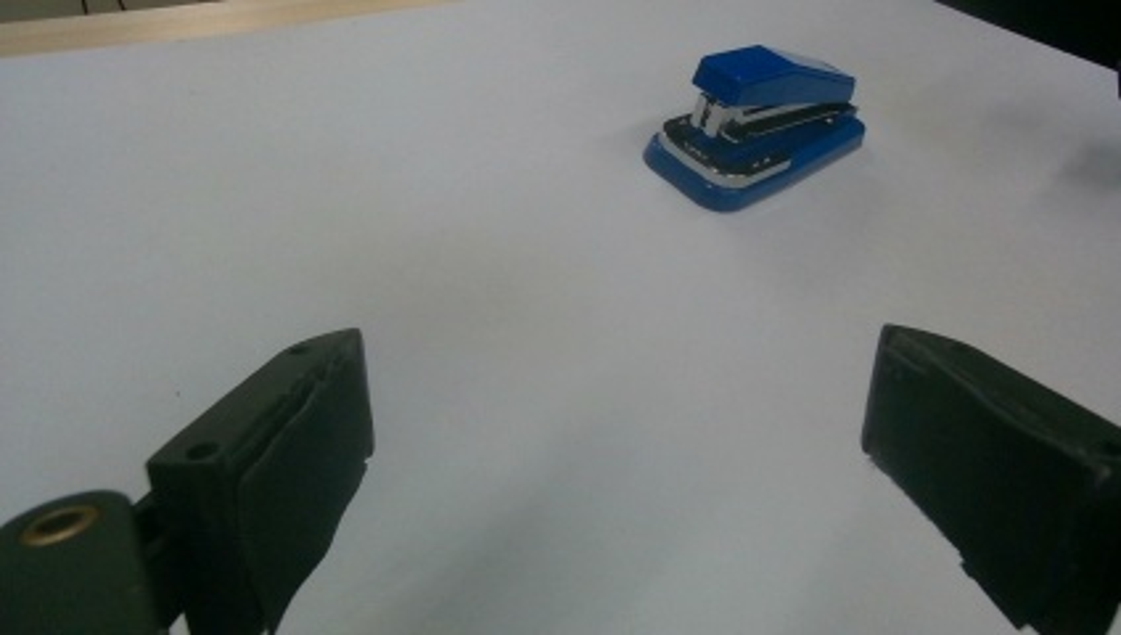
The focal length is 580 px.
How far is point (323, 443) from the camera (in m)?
0.077
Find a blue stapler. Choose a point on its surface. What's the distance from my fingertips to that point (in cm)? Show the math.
Where the fingertips would meet: at (609, 356), depth ≈ 11.4 cm
Blue stapler: at (773, 125), depth ≈ 27.2 cm
Forward = object depth - fingertip depth = 27.2 - 11.4 = 15.8 cm
Right of the fingertips ≈ 9.1 cm
Down from the fingertips ≈ -9.9 cm
Distance = √(forward² + right² + down²) = √(15.8² + 9.1² + (-9.9)²) = 20.7 cm
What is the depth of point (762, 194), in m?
0.270
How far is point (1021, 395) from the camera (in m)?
0.070
